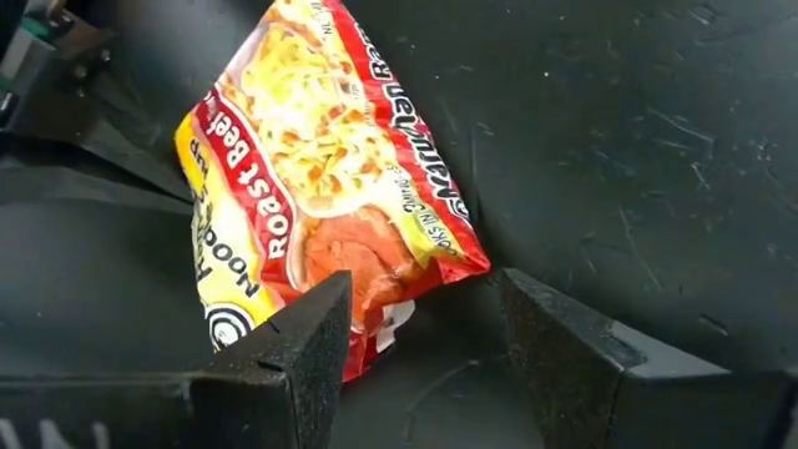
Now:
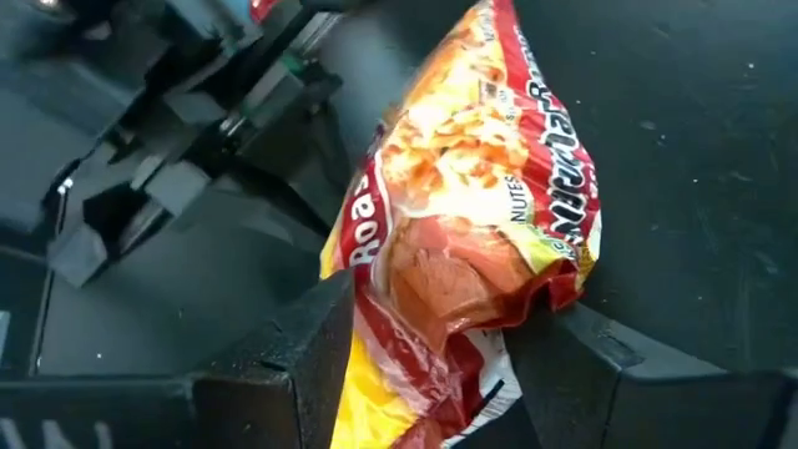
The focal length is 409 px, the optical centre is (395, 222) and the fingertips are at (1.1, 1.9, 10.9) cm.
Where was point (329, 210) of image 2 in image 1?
[142, 164]
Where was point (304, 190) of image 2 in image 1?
[102, 150]
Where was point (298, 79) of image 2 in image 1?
[47, 43]
